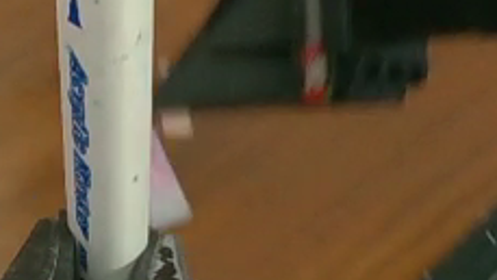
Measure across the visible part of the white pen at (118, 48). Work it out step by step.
Actual size ≈ 1.2 cm
Edges: (59, 48), (153, 48)
Apparent size = 153 - 59 = 94 px
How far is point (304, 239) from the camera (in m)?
0.454
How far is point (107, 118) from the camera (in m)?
0.113
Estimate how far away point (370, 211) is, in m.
0.484
